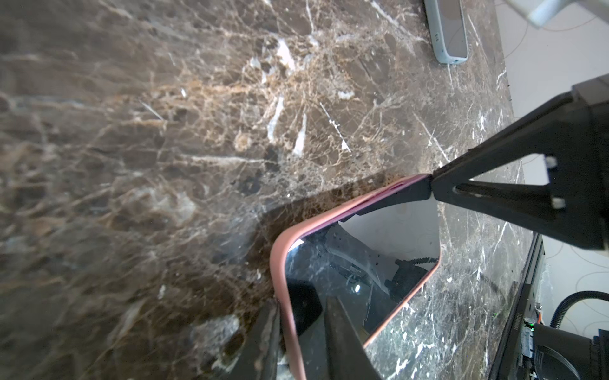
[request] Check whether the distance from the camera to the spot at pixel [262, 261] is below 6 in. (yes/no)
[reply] Yes.
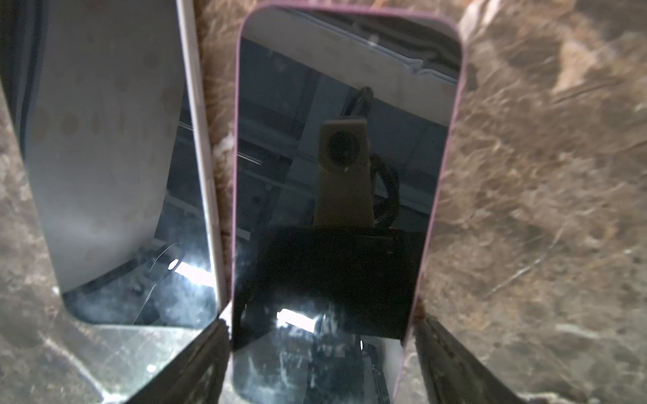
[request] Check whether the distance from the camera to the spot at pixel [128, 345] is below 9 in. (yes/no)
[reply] Yes.
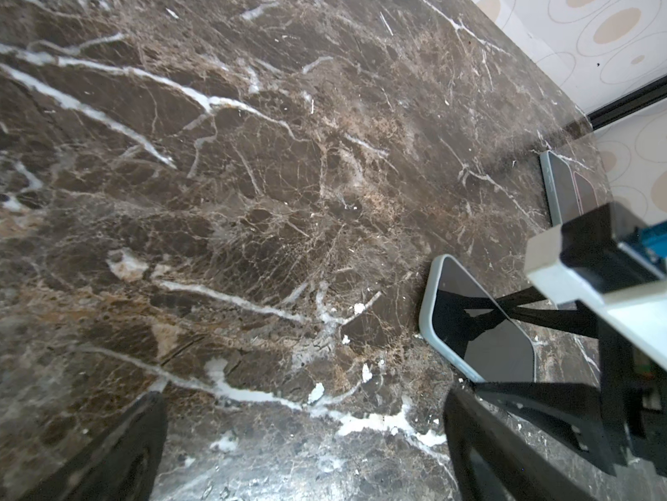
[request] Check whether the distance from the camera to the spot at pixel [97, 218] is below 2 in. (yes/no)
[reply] No.
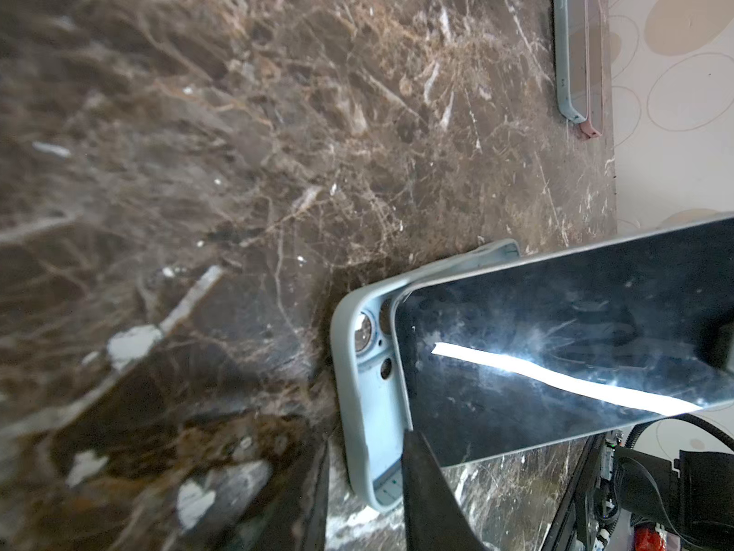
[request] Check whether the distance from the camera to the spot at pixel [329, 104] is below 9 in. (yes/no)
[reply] Yes.
